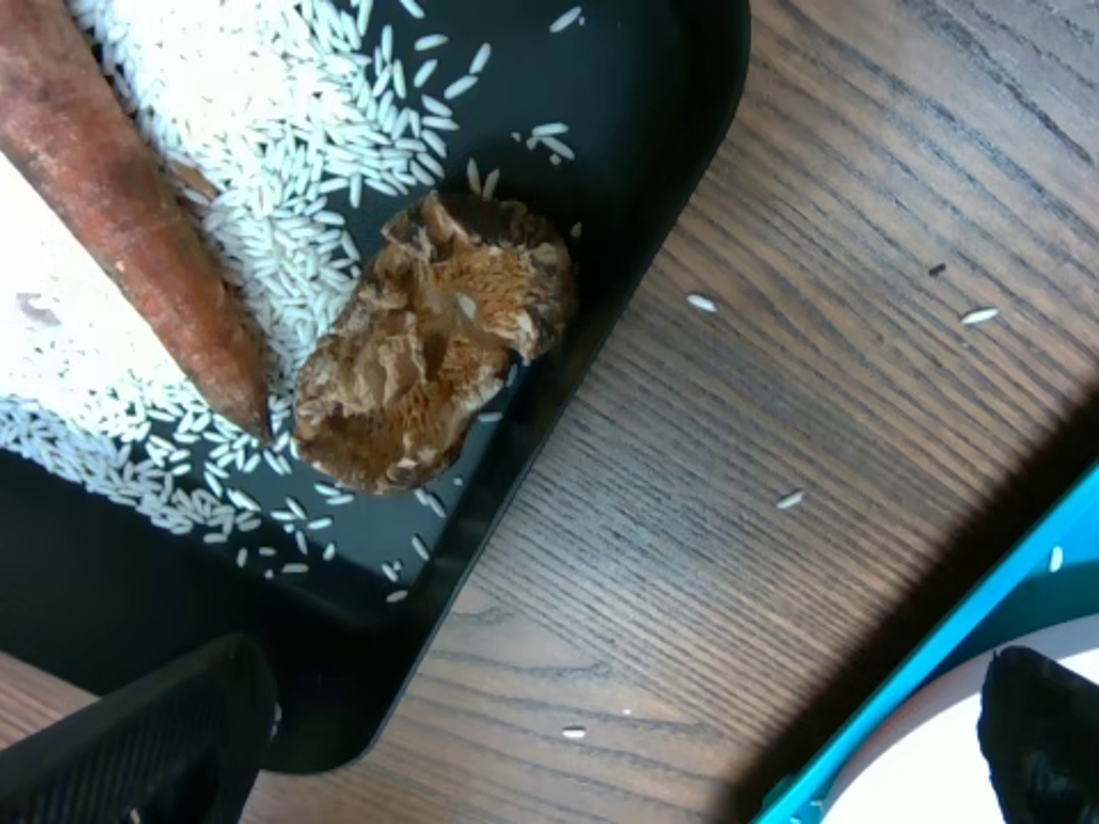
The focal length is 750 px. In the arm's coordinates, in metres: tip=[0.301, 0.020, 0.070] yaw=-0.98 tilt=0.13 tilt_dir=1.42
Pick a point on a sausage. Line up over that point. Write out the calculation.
Sausage: pixel (3, 53)
Going straight down, the gripper lands at: (659, 438)
Gap right in the image ≈ -0.113 m
Gap up in the image ≈ 0.078 m
Image right, in the arm's axes = (cos(yaw), sin(yaw)) = (cos(-0.98), sin(-0.98)) = (0.557, -0.830)
Image up, in the arm's axes = (-sin(yaw), cos(yaw)) = (0.830, 0.557)
Move = gap right × image right + gap up × image up = -0.113 × (0.557, -0.830) + 0.078 × (0.830, 0.557) = (0.002, 0.137) m
Target = tip + move = (0.301, 0.020) + (0.002, 0.137) = (0.303, 0.157) m
Distance to move = √(0.002² + 0.137²) = 0.137 m
Already lined up (within 0.02 m)? 0.137 ≥ 0.02, so no
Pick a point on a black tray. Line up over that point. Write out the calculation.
Black tray: pixel (44, 571)
Going straight down, the gripper lands at: (659, 438)
Gap right in the image ≈ -0.142 m
Gap up in the image ≈ -0.031 m
Image right, in the arm's axes = (cos(yaw), sin(yaw)) = (cos(-0.98), sin(-0.98)) = (0.557, -0.830)
Image up, in the arm's axes = (-sin(yaw), cos(yaw)) = (0.830, 0.557)
Move = gap right × image right + gap up × image up = -0.142 × (0.557, -0.830) + (-0.031) × (0.830, 0.557) = (-0.105, 0.101) m
Target = tip + move = (0.301, 0.020) + (-0.105, 0.101) = (0.196, 0.121) m
Distance to move = √((-0.105)² + 0.101²) = 0.146 m
Already lined up (within 0.02 m)? 0.146 ≥ 0.02, so no
